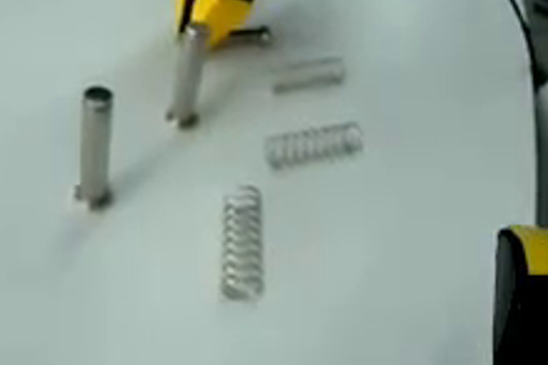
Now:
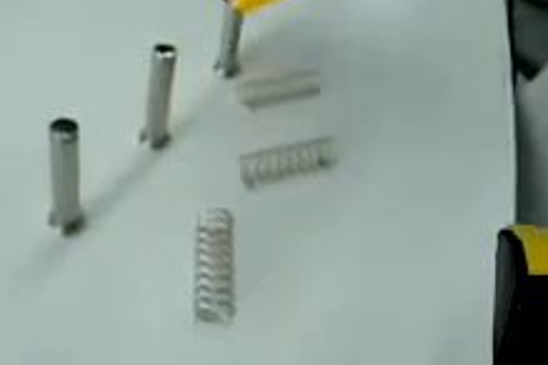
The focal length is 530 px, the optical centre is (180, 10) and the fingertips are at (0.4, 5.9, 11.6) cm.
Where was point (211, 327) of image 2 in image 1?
[236, 304]
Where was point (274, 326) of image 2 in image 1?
[297, 305]
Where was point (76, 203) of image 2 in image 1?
[104, 178]
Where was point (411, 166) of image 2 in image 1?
[433, 154]
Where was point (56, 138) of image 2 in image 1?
[89, 106]
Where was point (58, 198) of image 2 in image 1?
[86, 172]
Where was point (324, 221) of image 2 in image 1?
[348, 203]
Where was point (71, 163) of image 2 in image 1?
[102, 135]
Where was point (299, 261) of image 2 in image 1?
[324, 241]
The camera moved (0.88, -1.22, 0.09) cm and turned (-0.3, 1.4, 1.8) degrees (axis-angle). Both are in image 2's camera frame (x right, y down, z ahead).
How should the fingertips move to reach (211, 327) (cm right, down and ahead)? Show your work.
In image 1: (236, 304)
Lens distortion: too large to triangulate
Estimated depth ≈ 18.1 cm
Right of the camera ≈ 1.2 cm
Down from the camera ≈ 12.5 cm
Offset = (right, down, depth) - fingertips = (1.2, 12.5, 18.1) - (0.4, 5.9, 11.6) = (0.8, 6.6, 6.5) cm
Between the fingers? no
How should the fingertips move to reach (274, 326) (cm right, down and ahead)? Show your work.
In image 1: (297, 305)
Lens distortion: too large to triangulate
Estimated depth ≈ 18.4 cm
Right of the camera ≈ 3.8 cm
Down from the camera ≈ 12.8 cm
Offset = (right, down, depth) - fingertips = (3.8, 12.8, 18.4) - (0.4, 5.9, 11.6) = (3.4, 6.9, 6.8) cm
Between the fingers? no
